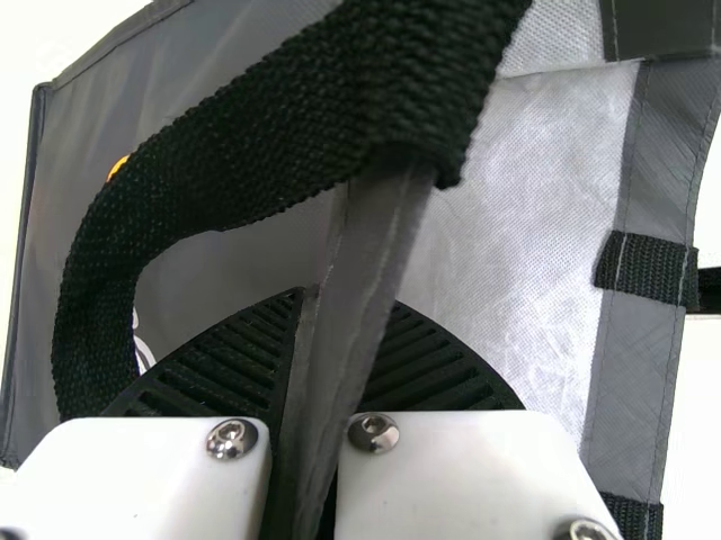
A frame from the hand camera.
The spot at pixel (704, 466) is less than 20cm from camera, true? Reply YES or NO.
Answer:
NO
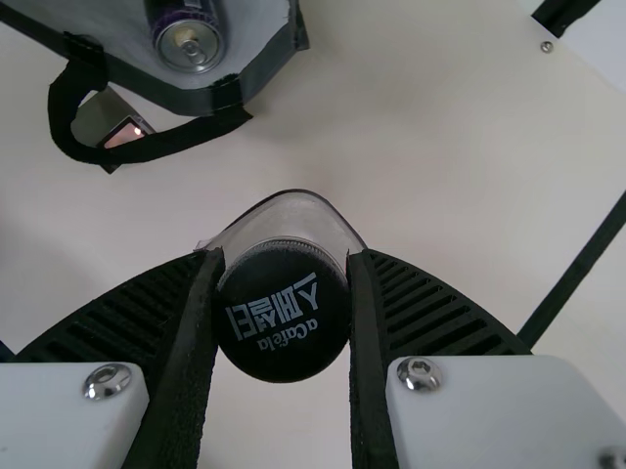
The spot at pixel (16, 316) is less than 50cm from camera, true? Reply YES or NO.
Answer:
YES
